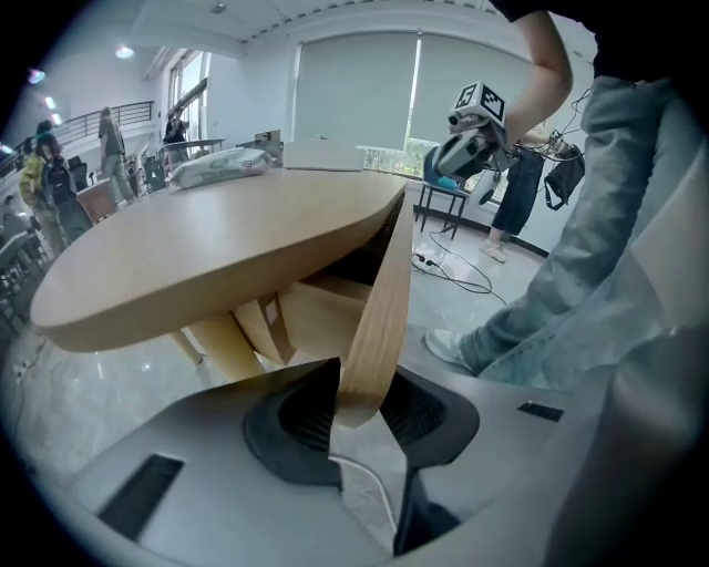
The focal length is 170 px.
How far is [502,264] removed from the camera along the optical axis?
1.19 meters

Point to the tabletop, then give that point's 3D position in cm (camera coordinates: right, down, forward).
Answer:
(222,237), at (-5.5, -1.7, 5.7)

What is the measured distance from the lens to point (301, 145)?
1.378ft

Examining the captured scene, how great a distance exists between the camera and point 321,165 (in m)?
0.44

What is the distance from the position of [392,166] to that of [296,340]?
8.537 feet

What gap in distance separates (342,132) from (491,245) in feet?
7.96

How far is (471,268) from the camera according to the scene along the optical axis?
3.444ft

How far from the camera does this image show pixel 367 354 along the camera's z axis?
0.07 meters

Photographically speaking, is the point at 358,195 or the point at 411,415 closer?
the point at 411,415

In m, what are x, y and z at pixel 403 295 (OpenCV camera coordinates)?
(0.025, 0.009, 0.087)

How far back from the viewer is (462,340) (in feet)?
1.55

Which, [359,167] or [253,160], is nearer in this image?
[253,160]

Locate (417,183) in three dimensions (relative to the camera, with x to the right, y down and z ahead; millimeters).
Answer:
(760, -1191, 1865)

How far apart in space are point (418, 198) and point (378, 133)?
1084mm

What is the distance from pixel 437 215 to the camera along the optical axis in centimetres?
198.1

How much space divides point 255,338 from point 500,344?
534 millimetres

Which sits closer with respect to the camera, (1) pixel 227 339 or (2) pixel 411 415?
(2) pixel 411 415

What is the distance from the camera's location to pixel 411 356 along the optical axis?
1.676 ft
